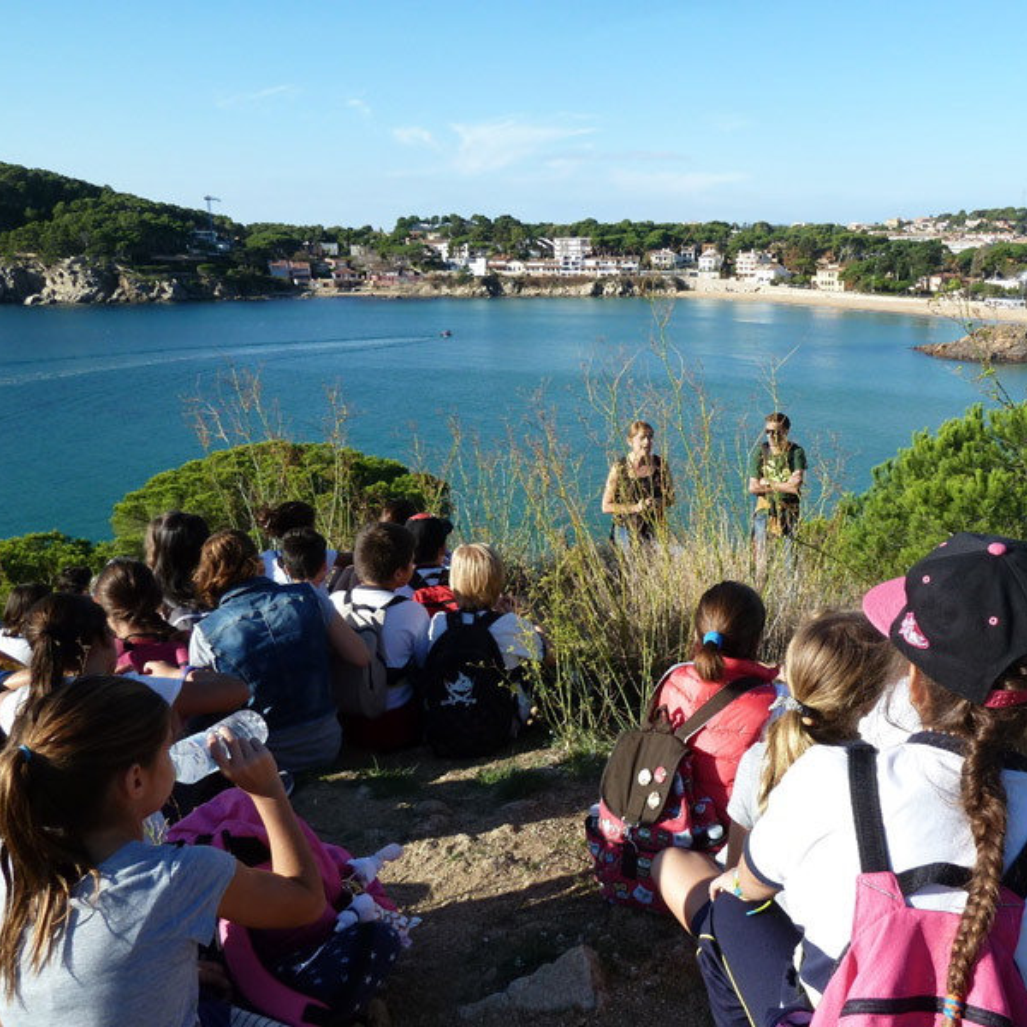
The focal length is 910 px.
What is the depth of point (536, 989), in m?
1.990
